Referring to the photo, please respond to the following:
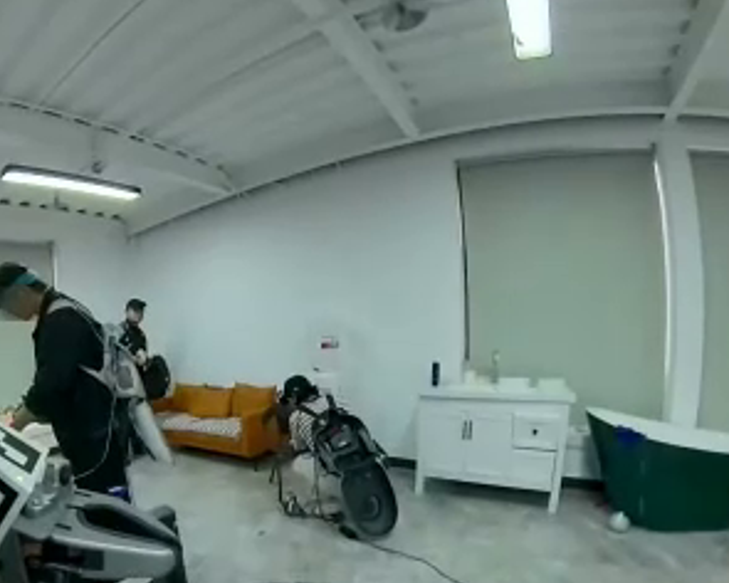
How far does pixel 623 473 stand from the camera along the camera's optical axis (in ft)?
6.31

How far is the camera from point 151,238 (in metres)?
4.30

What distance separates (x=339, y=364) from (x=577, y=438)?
1.96 meters

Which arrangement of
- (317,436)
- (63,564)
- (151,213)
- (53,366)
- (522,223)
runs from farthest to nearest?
(151,213)
(522,223)
(317,436)
(53,366)
(63,564)

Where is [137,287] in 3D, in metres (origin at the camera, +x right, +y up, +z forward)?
(-2.862, 0.185, 4.322)

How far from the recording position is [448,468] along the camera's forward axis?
2.35 m

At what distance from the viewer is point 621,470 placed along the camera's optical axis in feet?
6.36

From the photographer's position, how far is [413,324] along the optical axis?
3.06 m

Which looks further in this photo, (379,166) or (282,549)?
(379,166)

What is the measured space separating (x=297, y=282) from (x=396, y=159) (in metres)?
1.36

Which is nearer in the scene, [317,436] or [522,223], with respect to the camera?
[317,436]

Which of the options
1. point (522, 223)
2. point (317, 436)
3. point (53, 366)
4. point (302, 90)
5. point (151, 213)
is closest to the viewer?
point (53, 366)

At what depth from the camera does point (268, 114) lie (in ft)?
9.10

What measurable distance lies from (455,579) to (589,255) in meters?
2.39

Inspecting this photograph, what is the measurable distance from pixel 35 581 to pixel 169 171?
11.097 feet

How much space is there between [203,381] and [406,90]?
10.943 ft

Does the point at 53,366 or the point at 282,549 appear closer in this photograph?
the point at 53,366

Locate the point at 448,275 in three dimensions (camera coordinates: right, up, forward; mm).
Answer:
(653, 135, 3026)

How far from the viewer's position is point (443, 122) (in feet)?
9.48

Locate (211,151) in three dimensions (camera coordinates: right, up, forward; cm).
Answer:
(-127.5, 128.0, 317.6)

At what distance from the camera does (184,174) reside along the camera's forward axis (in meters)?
3.12

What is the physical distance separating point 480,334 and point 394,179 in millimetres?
1444

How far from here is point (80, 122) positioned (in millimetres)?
2246
